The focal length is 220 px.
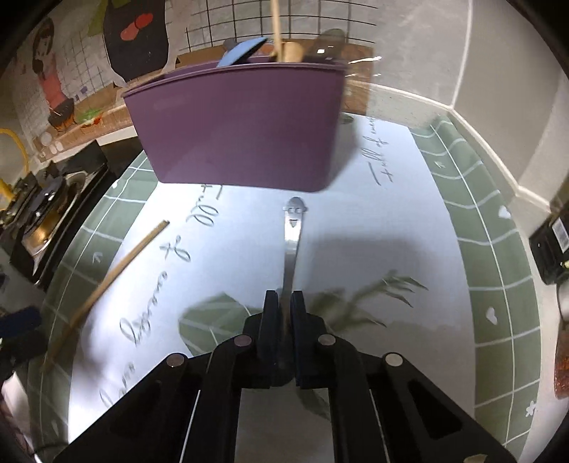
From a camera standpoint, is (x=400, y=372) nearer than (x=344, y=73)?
Yes

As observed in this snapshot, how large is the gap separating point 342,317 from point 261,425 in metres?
0.081

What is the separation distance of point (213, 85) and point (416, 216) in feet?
0.631

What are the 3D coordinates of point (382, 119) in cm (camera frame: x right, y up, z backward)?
(15.3, 19.0, -27.7)

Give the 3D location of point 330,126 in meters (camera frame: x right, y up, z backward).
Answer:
(0.032, 0.080, -0.135)

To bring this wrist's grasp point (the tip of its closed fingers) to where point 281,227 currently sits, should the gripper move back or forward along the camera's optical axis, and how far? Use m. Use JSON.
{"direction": "forward", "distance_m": 0.035}

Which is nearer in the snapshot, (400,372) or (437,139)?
(400,372)

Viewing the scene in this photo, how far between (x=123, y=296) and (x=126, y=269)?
0.024 meters

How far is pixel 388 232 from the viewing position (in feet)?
0.522

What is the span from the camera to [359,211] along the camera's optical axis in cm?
17.1

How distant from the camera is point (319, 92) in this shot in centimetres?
11.3

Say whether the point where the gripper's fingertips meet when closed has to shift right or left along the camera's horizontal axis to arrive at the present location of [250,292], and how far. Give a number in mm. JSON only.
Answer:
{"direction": "left", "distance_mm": 22}

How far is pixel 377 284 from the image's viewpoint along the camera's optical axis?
0.443 feet

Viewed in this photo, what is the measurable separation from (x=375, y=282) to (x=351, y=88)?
0.921ft

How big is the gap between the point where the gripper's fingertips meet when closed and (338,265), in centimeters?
4.4

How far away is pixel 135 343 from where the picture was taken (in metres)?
0.113

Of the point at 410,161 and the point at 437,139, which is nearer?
the point at 410,161

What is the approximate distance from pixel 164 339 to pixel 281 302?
0.081 m

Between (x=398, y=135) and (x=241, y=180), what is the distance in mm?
229

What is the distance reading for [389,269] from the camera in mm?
141

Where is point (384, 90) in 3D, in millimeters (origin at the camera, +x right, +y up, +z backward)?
(151, 224, -243)

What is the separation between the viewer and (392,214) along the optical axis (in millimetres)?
169

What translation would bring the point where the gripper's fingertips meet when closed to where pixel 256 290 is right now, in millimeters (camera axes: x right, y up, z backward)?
(-18, 5, -7)

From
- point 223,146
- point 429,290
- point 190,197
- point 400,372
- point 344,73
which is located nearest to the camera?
point 400,372

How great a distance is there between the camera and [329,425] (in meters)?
0.087

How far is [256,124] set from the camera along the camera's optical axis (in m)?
0.139

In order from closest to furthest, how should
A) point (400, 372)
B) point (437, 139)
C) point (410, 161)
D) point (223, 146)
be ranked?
point (400, 372) → point (223, 146) → point (410, 161) → point (437, 139)
